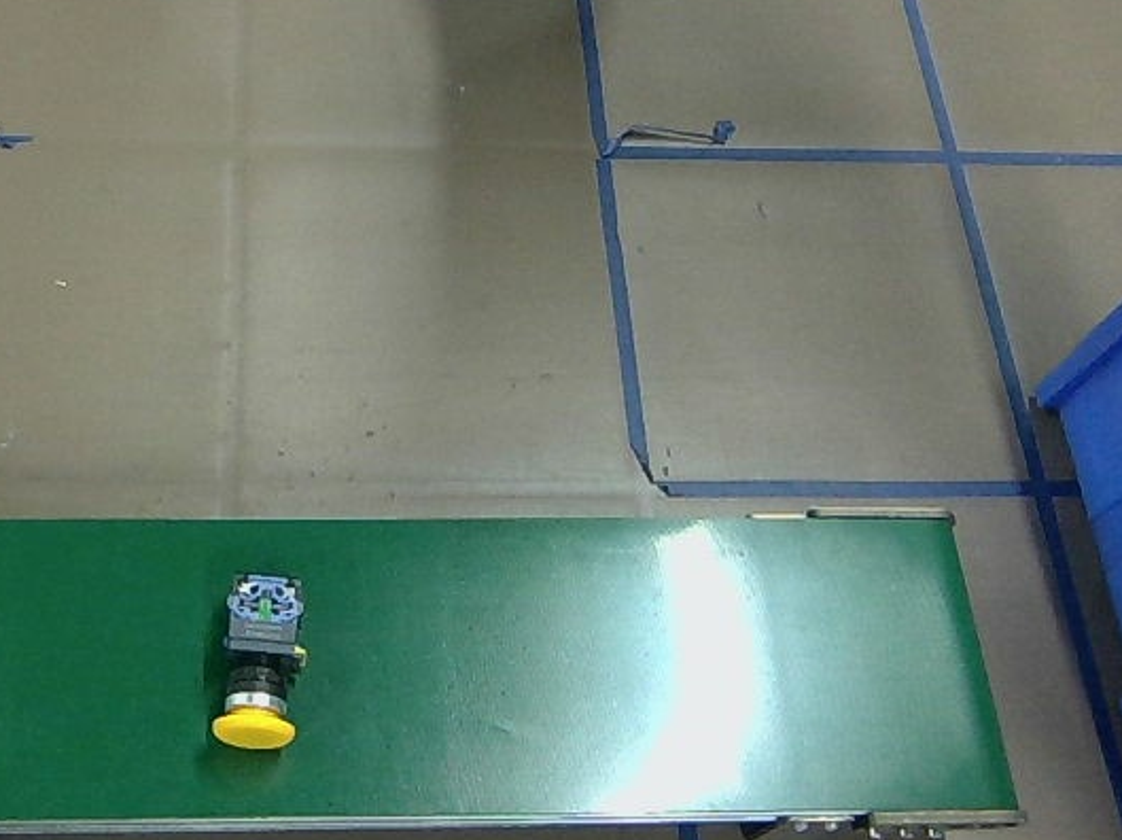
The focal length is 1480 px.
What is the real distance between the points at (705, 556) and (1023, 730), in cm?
20.8
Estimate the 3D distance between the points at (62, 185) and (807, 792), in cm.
56.0
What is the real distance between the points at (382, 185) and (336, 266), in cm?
6.6
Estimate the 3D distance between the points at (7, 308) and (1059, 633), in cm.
64.1
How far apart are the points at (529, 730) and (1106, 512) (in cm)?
37.7
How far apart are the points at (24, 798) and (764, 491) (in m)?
0.451
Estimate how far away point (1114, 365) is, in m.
0.834
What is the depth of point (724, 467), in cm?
87.2
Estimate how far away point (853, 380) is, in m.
0.909
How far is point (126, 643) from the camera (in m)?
0.740
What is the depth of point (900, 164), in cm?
99.0
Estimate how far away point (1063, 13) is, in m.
1.066
